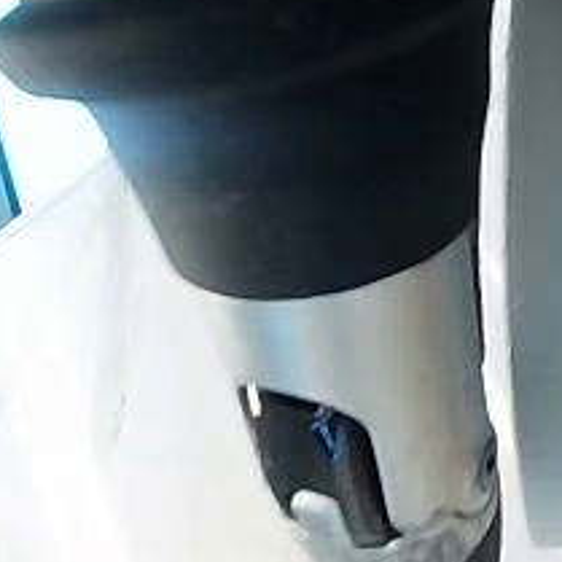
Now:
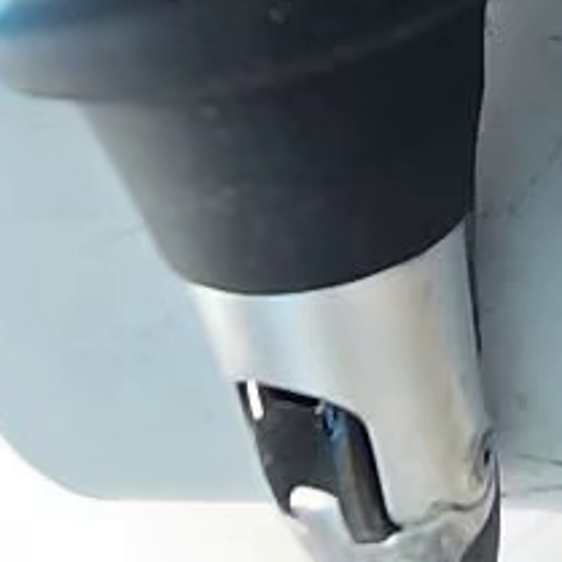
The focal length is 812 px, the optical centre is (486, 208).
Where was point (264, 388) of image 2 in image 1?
on the gripper
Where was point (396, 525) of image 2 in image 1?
on the gripper
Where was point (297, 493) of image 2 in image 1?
on the gripper
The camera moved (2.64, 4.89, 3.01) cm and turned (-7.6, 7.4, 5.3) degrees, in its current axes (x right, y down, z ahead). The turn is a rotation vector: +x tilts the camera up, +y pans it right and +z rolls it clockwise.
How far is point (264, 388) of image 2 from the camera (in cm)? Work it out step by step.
Same point in image 1: it moves with the camera, so can't triangulate
Depth by eye ≈ 7.1 cm
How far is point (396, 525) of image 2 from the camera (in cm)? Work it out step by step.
Same point in image 1: it moves with the camera, so can't triangulate
Depth by eye ≈ 7.8 cm
